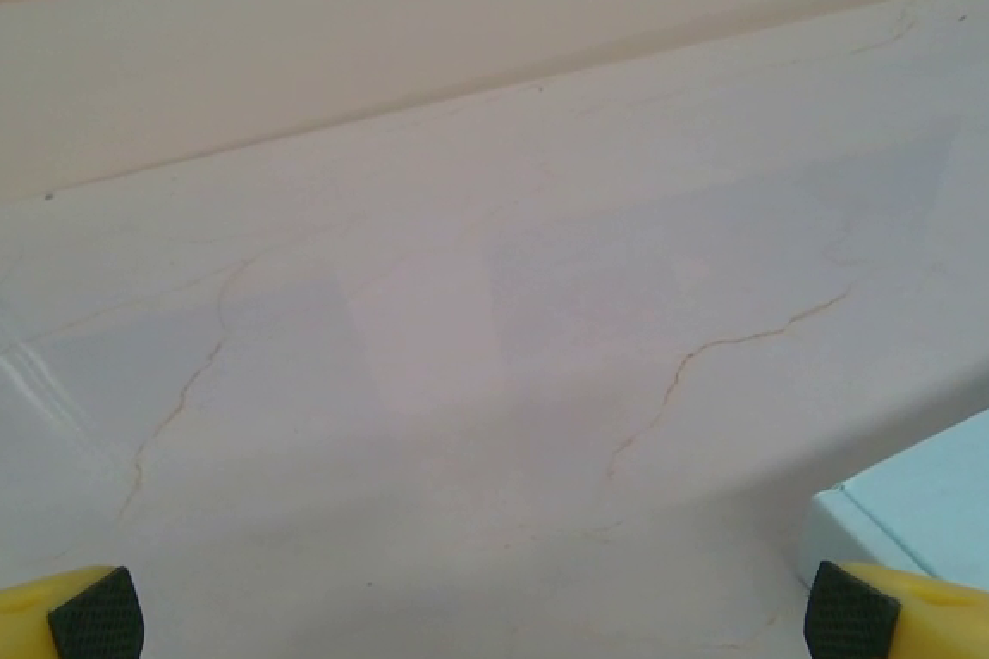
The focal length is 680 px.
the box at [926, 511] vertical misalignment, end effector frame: down 3 cm
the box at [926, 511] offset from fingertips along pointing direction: 6 cm
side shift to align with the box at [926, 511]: right 11 cm
